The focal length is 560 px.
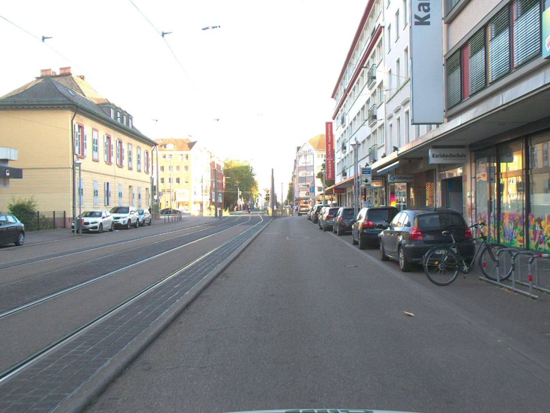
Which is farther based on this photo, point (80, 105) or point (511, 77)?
point (80, 105)

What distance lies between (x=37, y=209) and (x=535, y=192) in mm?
36356

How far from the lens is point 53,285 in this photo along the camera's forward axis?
35.8ft

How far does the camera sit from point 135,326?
22.9 ft

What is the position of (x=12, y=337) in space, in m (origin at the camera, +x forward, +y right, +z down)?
(6.56, -3.02, 1.44)

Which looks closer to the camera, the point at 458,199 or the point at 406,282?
the point at 406,282

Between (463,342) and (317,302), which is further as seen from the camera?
(317,302)

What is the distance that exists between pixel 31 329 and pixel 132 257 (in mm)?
9758

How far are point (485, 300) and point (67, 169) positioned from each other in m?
39.3

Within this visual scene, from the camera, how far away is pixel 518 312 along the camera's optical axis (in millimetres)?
7880

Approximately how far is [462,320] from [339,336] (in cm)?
205

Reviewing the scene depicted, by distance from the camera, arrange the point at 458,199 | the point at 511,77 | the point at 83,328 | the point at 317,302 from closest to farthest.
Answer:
1. the point at 83,328
2. the point at 317,302
3. the point at 511,77
4. the point at 458,199

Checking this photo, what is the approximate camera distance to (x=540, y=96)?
1102 centimetres

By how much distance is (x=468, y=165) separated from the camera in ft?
65.4

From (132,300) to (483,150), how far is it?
13575 millimetres

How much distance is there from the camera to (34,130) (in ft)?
141

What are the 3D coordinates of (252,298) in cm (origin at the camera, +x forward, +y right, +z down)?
(938, -37, 148)

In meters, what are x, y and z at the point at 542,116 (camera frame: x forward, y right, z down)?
(13.39, 6.61, -2.11)

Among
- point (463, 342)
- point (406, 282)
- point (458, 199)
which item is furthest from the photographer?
point (458, 199)

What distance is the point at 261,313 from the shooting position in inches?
317

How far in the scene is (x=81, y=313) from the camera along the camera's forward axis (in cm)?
799

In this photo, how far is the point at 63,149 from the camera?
42889mm

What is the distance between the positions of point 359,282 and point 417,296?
2.11 meters
